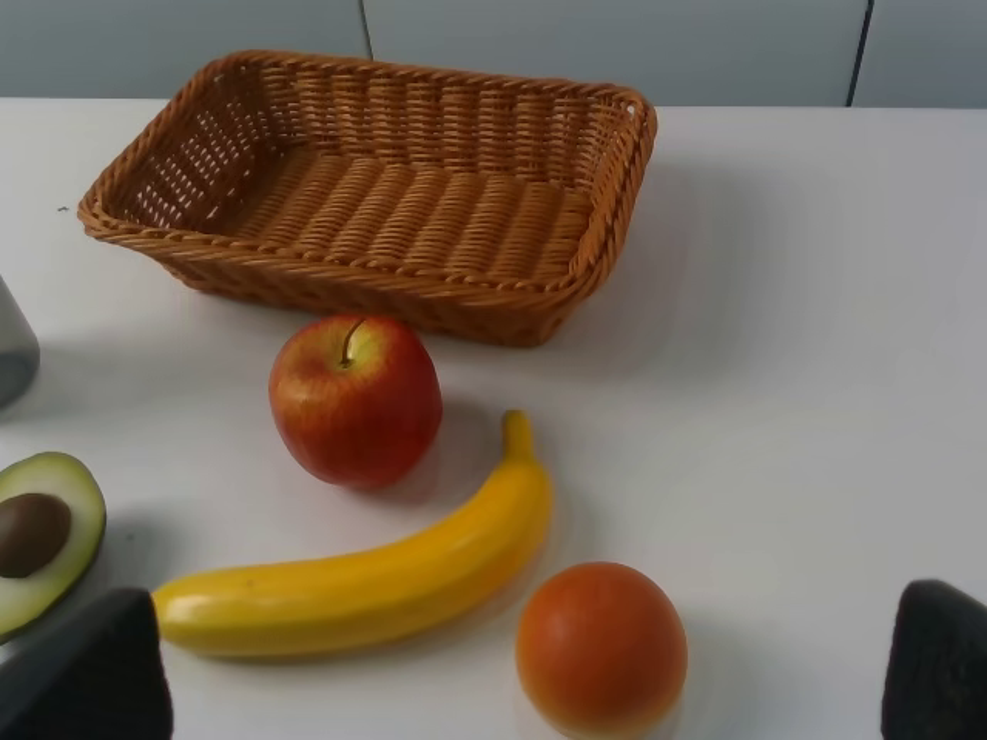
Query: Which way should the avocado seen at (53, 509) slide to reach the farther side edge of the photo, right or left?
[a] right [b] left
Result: a
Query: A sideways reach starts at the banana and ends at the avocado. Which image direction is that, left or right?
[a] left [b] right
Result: a
